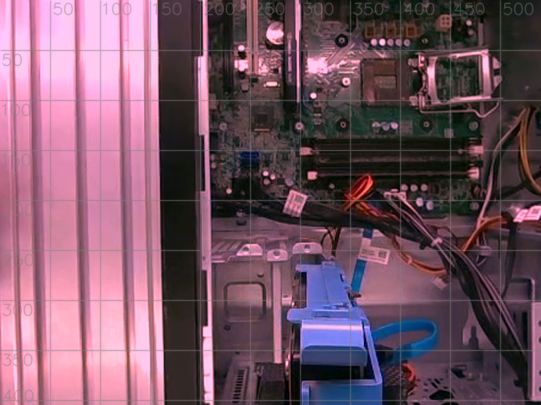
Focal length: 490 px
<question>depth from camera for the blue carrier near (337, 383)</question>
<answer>Around 120 mm.</answer>
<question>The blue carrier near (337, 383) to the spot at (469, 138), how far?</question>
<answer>Around 350 mm.</answer>
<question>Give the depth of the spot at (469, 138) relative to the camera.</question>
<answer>Around 416 mm.</answer>
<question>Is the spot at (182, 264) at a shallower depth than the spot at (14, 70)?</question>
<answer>Yes.</answer>
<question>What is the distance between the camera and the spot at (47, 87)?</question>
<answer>Around 443 mm.</answer>
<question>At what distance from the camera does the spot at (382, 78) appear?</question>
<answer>Around 424 mm.</answer>
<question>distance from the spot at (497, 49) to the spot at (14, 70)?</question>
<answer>Around 426 mm.</answer>
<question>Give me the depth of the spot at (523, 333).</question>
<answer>Around 389 mm.</answer>
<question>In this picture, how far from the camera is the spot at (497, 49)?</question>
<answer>Around 403 mm.</answer>
